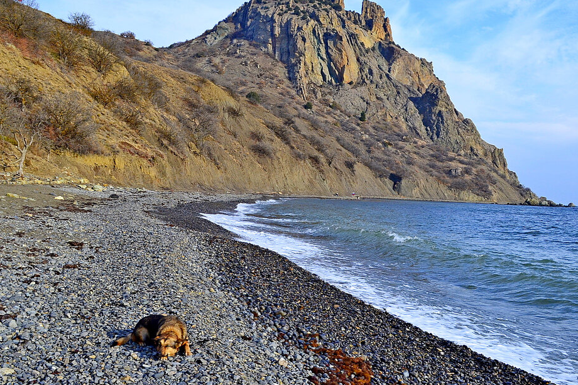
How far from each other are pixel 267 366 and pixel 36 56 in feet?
119

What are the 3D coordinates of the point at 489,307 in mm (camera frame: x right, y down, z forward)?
(6056, 3465, 11062)

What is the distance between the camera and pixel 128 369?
4868 millimetres

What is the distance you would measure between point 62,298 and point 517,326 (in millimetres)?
10578

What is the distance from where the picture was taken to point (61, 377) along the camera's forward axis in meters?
4.46

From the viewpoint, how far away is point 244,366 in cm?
554

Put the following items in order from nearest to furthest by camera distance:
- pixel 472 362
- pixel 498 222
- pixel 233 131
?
pixel 472 362, pixel 498 222, pixel 233 131

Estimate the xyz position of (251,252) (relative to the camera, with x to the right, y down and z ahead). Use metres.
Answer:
(-1.41, 2.29, 14.04)

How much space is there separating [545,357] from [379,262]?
876 centimetres

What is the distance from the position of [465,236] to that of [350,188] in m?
45.8

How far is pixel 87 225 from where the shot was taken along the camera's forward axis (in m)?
13.7

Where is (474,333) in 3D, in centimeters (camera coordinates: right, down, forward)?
(439, 335, 870)

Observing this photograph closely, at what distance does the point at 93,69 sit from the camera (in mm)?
37300

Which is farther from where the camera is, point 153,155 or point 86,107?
point 153,155

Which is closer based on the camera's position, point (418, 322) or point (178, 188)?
point (418, 322)

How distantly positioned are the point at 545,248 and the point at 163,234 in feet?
77.1

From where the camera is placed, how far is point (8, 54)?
2854cm

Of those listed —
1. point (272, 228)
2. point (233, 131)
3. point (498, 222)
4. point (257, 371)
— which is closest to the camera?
point (257, 371)

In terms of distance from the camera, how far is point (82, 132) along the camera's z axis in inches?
1103

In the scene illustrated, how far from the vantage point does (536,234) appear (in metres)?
32.0

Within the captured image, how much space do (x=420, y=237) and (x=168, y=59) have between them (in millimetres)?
67967

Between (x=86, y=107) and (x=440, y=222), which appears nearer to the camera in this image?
(x=86, y=107)

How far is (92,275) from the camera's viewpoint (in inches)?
331
